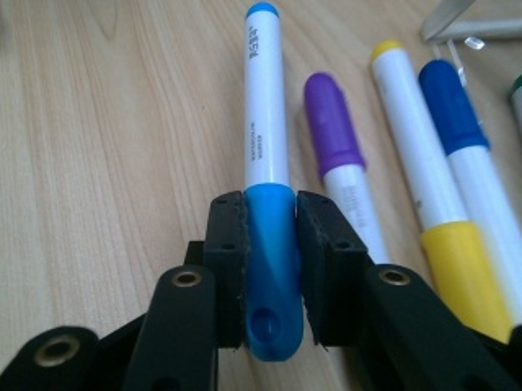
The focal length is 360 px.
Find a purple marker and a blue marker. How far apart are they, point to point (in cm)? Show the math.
Purple marker: at (336, 147), depth ~ 12.7 cm
Blue marker: at (273, 294), depth ~ 8.4 cm
Difference across the image ~ 4.8 cm
Depth difference = 12.7 - 8.4 = 4.3 cm
Distance = sqrt(difference across the image**2 + depth difference**2) = sqrt(4.8**2 + 4.3**2) = 6.4 cm
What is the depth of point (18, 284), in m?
0.116
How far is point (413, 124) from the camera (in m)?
0.135
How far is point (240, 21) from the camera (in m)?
0.177
